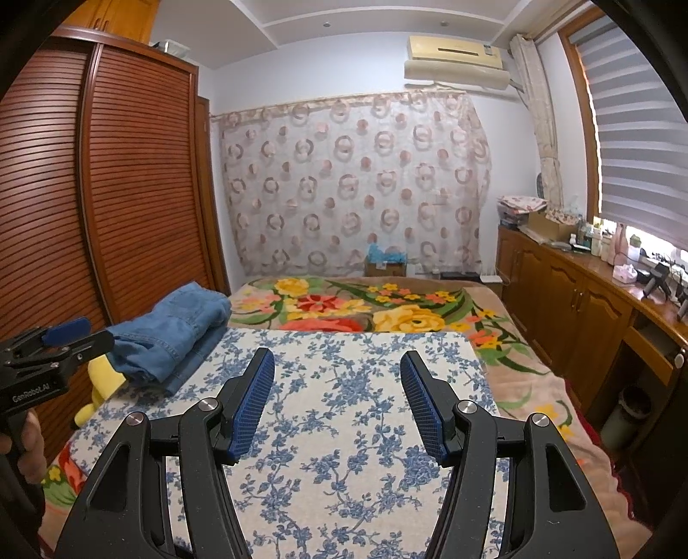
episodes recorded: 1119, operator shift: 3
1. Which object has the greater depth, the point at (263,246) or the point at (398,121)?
The point at (263,246)
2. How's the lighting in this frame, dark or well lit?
Well lit indoors
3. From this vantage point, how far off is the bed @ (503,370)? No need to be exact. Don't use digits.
Twenty-eight inches
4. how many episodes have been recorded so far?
1119 episodes
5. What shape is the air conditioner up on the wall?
It's a long horizontal box, roughly rectangular.
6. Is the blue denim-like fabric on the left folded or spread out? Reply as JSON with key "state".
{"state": "folded"}
